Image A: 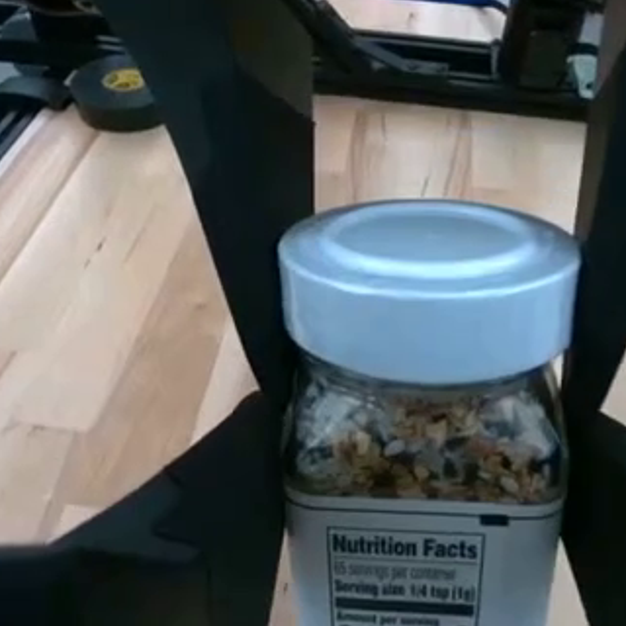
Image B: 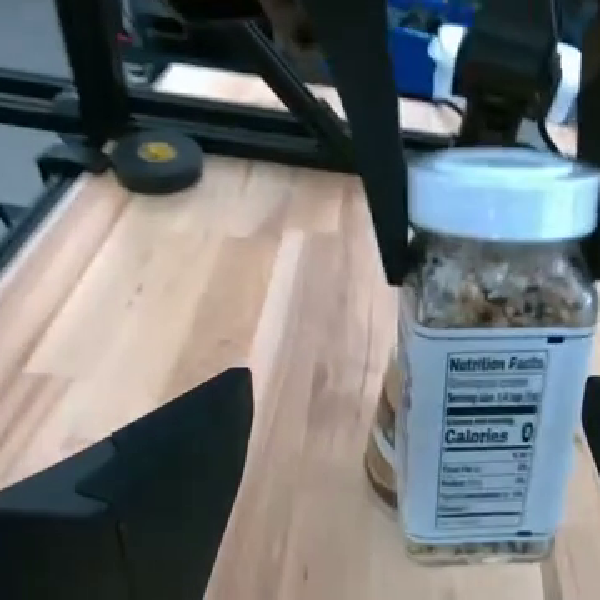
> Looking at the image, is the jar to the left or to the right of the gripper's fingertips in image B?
right
